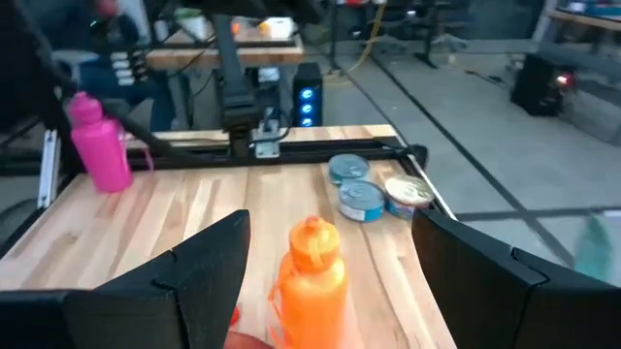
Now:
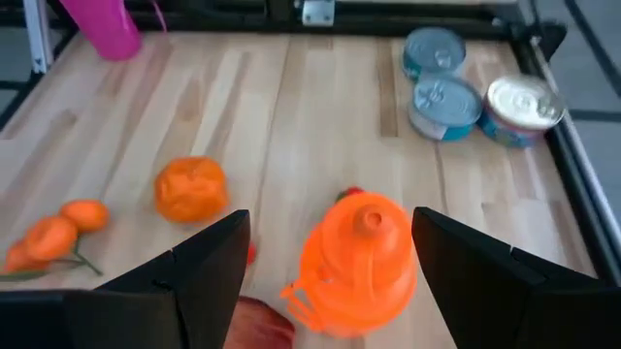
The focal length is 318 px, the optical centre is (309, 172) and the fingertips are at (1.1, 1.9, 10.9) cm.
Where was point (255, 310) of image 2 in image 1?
[246, 337]
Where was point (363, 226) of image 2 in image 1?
[310, 224]
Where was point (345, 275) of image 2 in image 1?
[307, 256]
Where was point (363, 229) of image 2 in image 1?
[310, 226]
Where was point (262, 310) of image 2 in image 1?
[251, 337]
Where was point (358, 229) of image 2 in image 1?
[308, 228]
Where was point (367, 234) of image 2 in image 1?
[314, 229]
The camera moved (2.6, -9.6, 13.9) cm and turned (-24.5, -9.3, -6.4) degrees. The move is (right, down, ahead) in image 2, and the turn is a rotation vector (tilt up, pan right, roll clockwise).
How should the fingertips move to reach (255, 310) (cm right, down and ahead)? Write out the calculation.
Same point in image 1: (246, 337)
Lens distortion: small
Corrected for the turn = (246, 337) rotated by (24.5, 9.3, 6.4) degrees = (294, 183)
Disparity in y = 183 - 310 = -127 px
Pixels from centre = 183 - 172 = 11 px
Depth = (focal length × move down - pixels from centre × move ahead) / disparity = (318 × (-9.6) - 11 × 13.9) / (-127) = (-3052.8 - 152.9) / (-127) = -3205.7 / (-127) = 25.2 cm
Right of the camera = (x - centre x) × depth / focal length = (255 - 309) × 25.2 / 318 = -4.3 cm
Down from the camera = (y - centre y) × depth / focal length = (310 - 172) × 25.2 / 318 = 10.9 cm
Offset = (right, down, depth) - fingertips = (-4.3, 10.9, 25.2) - (1.1, 1.9, 10.9) = (-5.4, 9.0, 14.3) cm
Would closing now pinch that exact spot? no
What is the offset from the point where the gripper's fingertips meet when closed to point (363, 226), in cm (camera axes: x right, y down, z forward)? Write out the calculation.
Same point in image 1: (310, 224)
Lens distortion: small
Corrected for the turn = (310, 224) rotated by (24.5, 9.3, 6.4) degrees = (365, 88)
Disparity in y = 88 - 226 = -138 px
Pixels from centre = 88 - 172 = -84 px
Depth = (focal length × move down - pixels from centre × move ahead) / disparity = (318 × (-9.6) - (-84) × 13.9) / (-138) = (-3052.8 - (-1167.6)) / (-138) = -1885.2 / (-138) = 13.7 cm
Right of the camera = (x - centre x) × depth / focal length = (363 - 309) × 13.7 / 318 = 2.3 cm
Down from the camera = (y - centre y) × depth / focal length = (226 - 172) × 13.7 / 318 = 2.3 cm
Offset = (right, down, depth) - fingertips = (2.3, 2.3, 13.7) - (1.1, 1.9, 10.9) = (1.2, 0.4, 2.8) cm
Would closing now pinch that exact spot? no
